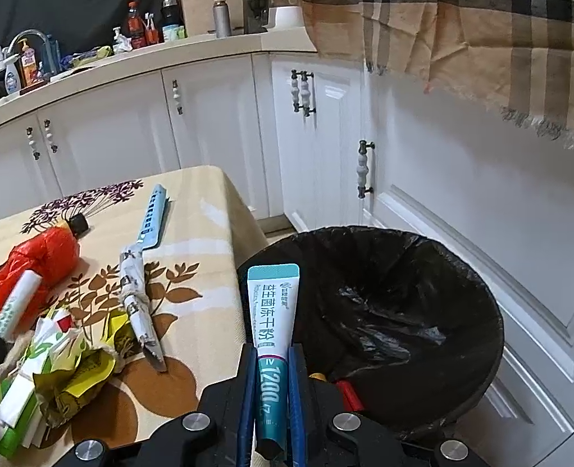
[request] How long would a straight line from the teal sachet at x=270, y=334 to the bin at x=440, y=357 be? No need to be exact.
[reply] 0.26 m
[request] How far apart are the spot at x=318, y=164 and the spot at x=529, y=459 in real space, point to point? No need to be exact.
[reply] 0.81 m
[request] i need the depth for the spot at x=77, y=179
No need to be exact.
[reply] 1.02 m
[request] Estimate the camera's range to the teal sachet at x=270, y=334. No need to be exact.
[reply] 0.12 m
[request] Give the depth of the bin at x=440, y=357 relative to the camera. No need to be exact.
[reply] 0.31 m
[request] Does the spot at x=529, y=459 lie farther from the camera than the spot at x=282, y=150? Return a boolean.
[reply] False
